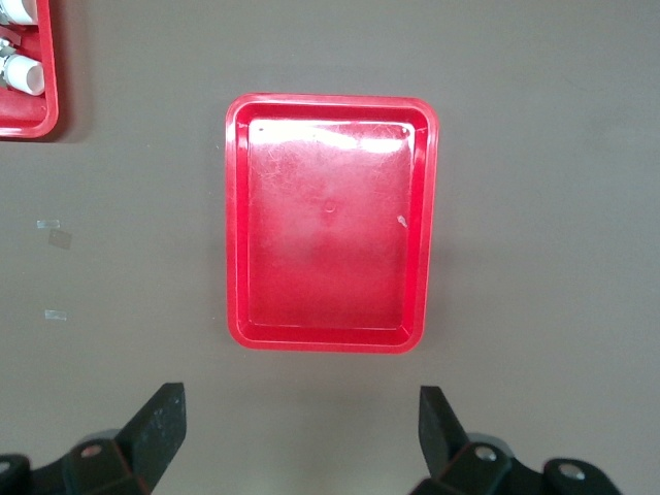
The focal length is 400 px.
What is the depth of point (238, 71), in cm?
50.8
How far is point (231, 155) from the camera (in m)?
0.497
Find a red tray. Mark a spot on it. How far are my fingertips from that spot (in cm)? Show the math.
Where the fingertips would meet: pixel (306, 394), depth ≈ 16.4 cm
Red tray: pixel (330, 237), depth ≈ 54.3 cm
Forward = object depth - fingertip depth = 54.3 - 16.4 = 37.9 cm
Right of the fingertips ≈ 0.8 cm
Down from the fingertips ≈ -7.5 cm
Distance = √(forward² + right² + down²) = √(37.9² + 0.8² + (-7.5)²) = 38.6 cm
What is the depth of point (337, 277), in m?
0.552
